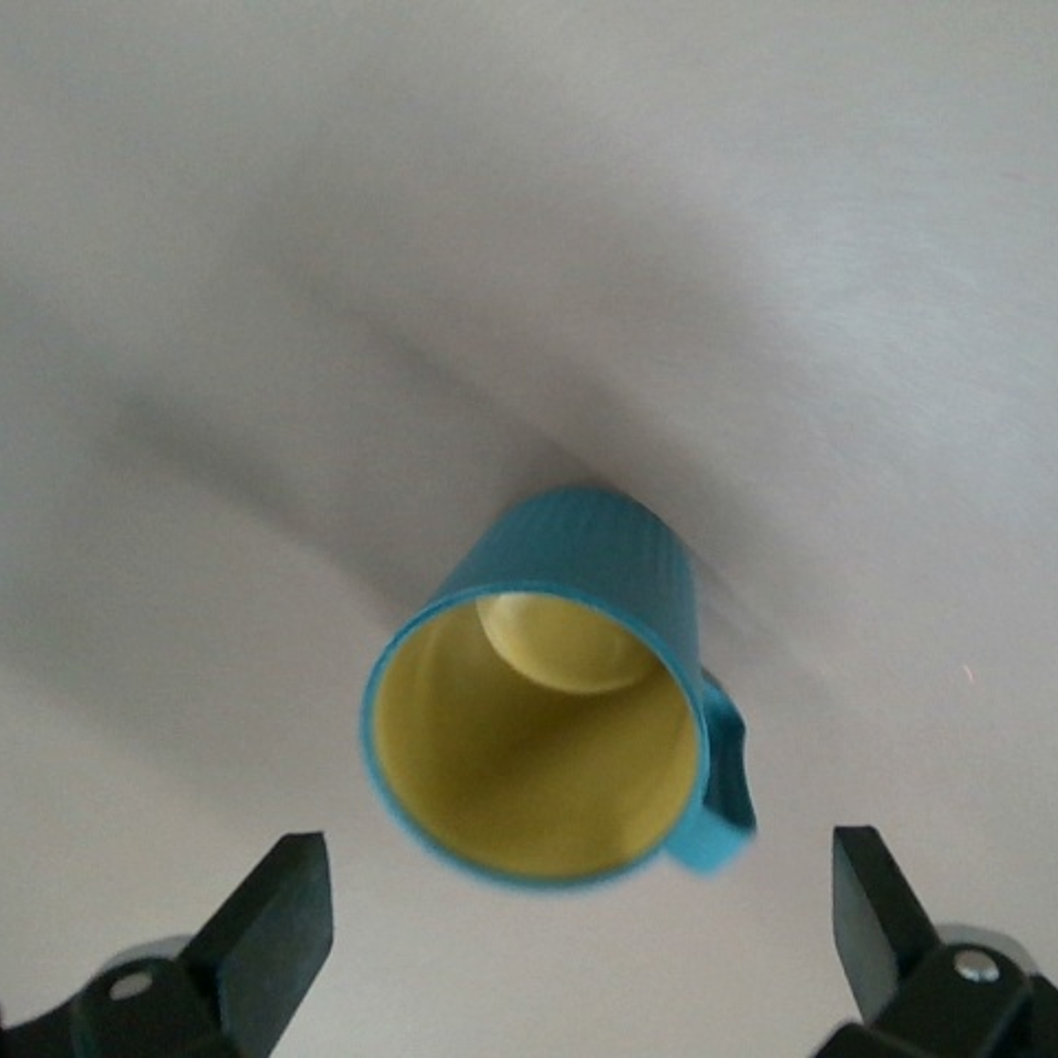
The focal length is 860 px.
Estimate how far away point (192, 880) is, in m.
0.327
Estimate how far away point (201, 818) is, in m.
0.317
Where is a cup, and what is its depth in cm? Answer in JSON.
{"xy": [545, 708], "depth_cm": 27.1}
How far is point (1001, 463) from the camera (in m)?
0.255
